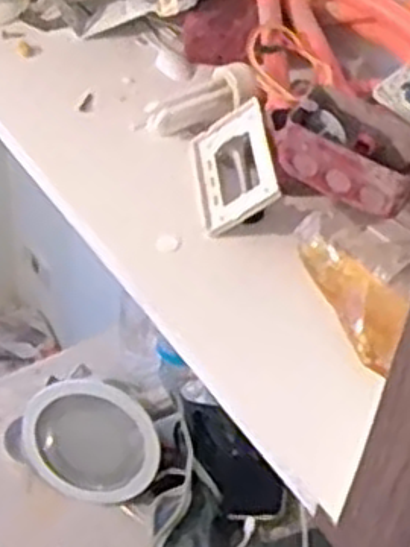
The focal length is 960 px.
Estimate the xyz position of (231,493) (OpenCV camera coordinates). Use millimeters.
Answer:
(32, 268, 1183)

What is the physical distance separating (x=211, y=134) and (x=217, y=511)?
0.54 metres

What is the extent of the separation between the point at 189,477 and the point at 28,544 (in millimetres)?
223

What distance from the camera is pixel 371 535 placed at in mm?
553

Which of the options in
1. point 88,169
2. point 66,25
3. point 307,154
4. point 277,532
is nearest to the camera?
point 307,154

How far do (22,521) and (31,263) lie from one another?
0.95m

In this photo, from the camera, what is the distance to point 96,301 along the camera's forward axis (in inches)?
83.85

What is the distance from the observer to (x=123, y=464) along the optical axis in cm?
124.9

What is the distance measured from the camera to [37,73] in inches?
36.08

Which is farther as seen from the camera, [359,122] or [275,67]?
[275,67]

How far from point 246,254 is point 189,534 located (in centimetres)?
55.1

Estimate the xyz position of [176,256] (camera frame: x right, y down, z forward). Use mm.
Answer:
(-22, -14, 749)

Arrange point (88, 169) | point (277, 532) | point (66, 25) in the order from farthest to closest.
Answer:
point (277, 532)
point (66, 25)
point (88, 169)

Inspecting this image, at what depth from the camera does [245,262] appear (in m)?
0.75

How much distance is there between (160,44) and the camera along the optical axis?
3.120 feet

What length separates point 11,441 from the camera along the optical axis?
1324 mm

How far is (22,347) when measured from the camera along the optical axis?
215.6cm

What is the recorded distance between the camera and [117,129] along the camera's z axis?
864 millimetres

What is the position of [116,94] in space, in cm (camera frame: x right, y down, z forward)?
(-8.2, -16.5, 88.3)

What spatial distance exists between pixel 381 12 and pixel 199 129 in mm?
214

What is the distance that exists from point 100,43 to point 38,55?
64mm

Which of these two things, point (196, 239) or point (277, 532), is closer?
point (196, 239)

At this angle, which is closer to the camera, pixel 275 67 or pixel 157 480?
pixel 275 67
